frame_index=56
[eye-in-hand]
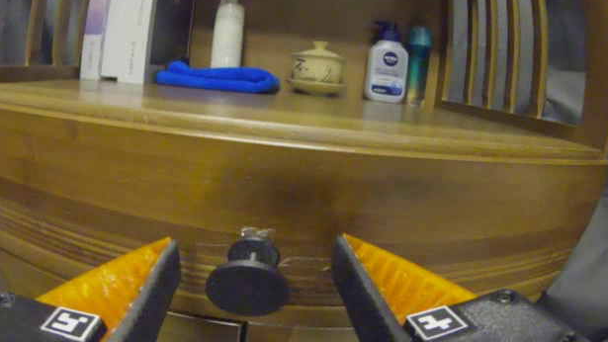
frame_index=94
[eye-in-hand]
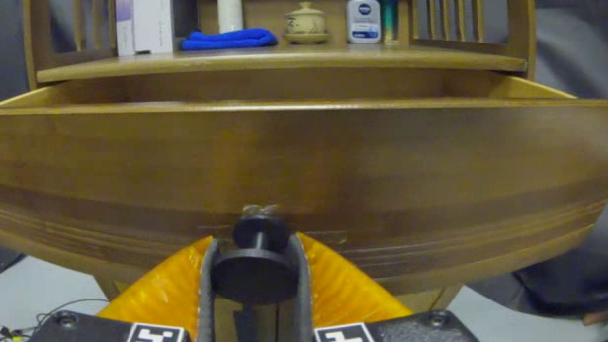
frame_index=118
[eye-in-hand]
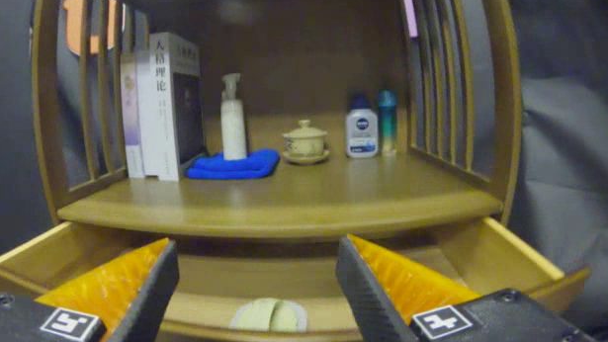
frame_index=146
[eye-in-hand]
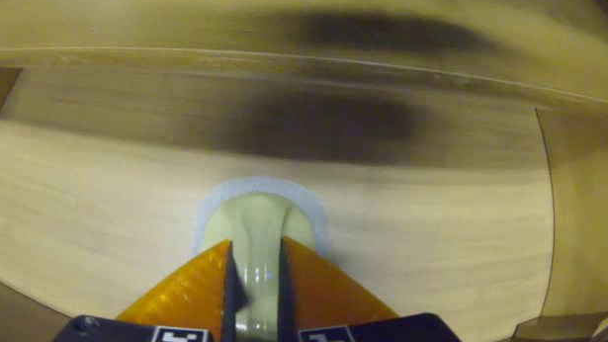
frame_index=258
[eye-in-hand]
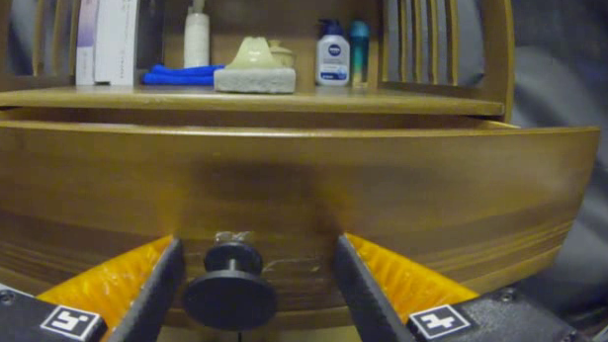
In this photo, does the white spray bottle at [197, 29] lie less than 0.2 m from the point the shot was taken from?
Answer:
No.
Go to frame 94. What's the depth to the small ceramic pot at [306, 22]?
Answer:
0.476 m.
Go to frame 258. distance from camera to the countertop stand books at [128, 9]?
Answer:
0.332 m.
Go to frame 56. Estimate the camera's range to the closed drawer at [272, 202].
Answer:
0.154 m.
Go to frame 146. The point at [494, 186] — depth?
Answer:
0.188 m.
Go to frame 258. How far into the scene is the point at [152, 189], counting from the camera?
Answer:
0.134 m.
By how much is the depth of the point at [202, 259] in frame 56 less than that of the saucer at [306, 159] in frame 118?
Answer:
0.410 m.
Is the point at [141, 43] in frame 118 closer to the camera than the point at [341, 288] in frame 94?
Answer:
No.
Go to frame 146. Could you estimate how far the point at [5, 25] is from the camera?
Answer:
0.079 m.
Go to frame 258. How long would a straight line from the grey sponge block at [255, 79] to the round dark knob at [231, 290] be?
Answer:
0.198 m.
